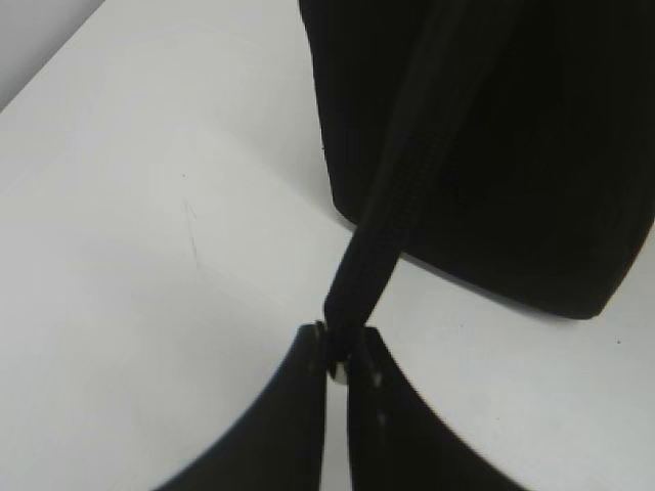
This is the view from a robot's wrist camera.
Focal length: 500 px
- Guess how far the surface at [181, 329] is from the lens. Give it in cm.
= 27.5
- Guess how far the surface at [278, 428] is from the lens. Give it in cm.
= 7.7
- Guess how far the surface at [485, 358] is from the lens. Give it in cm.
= 23.4
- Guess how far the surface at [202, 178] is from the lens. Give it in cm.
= 31.3
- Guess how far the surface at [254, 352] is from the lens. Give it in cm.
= 26.0
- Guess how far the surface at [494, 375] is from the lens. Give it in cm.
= 22.9
